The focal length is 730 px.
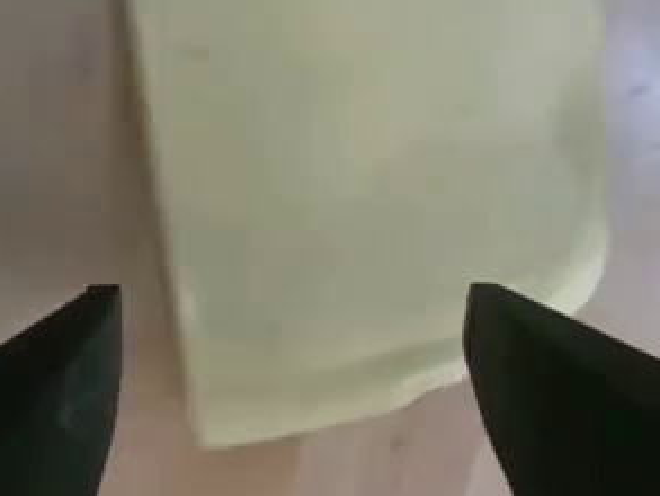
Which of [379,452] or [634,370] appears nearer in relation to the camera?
[634,370]

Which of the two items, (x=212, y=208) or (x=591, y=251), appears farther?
(x=591, y=251)

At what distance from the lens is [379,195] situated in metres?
0.133

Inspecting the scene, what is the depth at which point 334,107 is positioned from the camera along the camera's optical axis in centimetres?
12.3

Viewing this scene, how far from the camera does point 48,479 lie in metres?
0.073

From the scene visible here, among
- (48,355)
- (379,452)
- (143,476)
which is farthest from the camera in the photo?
(379,452)

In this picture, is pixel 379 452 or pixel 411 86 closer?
pixel 411 86

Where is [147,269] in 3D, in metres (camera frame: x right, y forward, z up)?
(-0.030, 0.119, -0.003)

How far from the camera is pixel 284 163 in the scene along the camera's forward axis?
0.122m

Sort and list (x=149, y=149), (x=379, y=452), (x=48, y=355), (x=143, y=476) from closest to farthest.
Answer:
(x=48, y=355) → (x=149, y=149) → (x=143, y=476) → (x=379, y=452)

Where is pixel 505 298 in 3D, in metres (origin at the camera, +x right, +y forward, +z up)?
(0.023, 0.103, -0.007)

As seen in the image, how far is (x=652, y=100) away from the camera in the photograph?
0.152 metres

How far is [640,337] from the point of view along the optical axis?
175mm

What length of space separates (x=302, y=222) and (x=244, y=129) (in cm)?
2.0

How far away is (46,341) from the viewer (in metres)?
0.081

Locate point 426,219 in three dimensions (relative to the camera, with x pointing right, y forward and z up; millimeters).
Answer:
(17, 139, 5)

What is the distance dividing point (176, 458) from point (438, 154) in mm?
73

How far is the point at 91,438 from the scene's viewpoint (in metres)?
0.087

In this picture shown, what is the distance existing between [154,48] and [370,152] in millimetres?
42

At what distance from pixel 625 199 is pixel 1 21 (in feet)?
0.409

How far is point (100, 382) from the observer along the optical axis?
3.50 inches

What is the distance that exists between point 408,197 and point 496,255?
2.5 cm

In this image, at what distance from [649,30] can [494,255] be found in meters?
0.052
